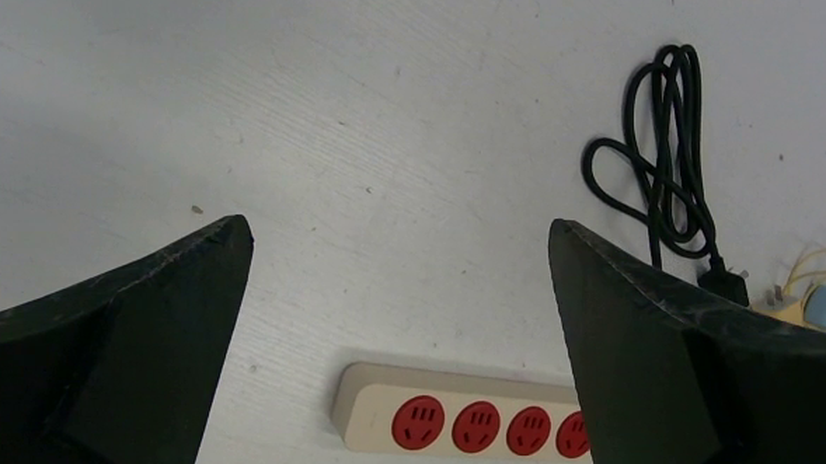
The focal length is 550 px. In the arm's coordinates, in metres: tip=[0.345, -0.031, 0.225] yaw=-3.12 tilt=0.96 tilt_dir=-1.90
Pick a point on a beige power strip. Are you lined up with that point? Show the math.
Beige power strip: at (391, 410)
Going straight down, the gripper lands at: (259, 192)
Error right in the picture ≈ 0.076 m
Error up in the picture ≈ -0.139 m
Picture right, in the arm's axes = (cos(yaw), sin(yaw)) = (cos(-3.12), sin(-3.12)) = (-1.000, -0.022)
Picture up, in the arm's axes = (-sin(yaw), cos(yaw)) = (0.022, -1.000)
Move = error right * picture right + error up * picture up = 0.076 * (-1.000, -0.022) + (-0.139) * (0.022, -1.000) = (-0.079, 0.137) m
New position = tip + move = (0.345, -0.031) + (-0.079, 0.137) = (0.266, 0.106) m
Length of the move = sqrt((-0.079)^2 + 0.137^2) = 0.158 m
Lined up (within 0.02 m)? 0.158 >= 0.02, so no
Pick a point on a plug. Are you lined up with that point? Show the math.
Plug: at (718, 282)
Going straight down, the gripper lands at: (259, 192)
Error right in the picture ≈ 0.389 m
Error up in the picture ≈ -0.086 m
Picture right, in the arm's axes = (cos(yaw), sin(yaw)) = (cos(-3.12), sin(-3.12)) = (-1.000, -0.022)
Picture up, in the arm's axes = (-sin(yaw), cos(yaw)) = (0.022, -1.000)
Move = error right * picture right + error up * picture up = 0.389 * (-1.000, -0.022) + (-0.086) * (0.022, -1.000) = (-0.391, 0.077) m
New position = tip + move = (0.345, -0.031) + (-0.391, 0.077) = (-0.046, 0.046) m
Length of the move = sqrt((-0.391)^2 + 0.077^2) = 0.399 m
Lined up (within 0.02 m)? 0.399 >= 0.02, so no
